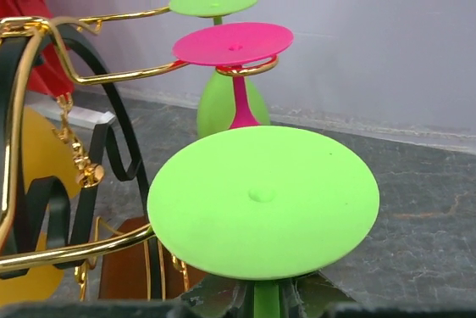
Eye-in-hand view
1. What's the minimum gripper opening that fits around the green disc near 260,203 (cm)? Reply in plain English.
A grasp on the green disc near 260,203 requires a jaw opening of about 7.2 centimeters.
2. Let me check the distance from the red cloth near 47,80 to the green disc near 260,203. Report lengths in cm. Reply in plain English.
The 3D distance between the red cloth near 47,80 and the green disc near 260,203 comes to 56.5 centimeters.
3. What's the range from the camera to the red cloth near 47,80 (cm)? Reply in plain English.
The red cloth near 47,80 appears at a camera distance of 50.9 centimeters.
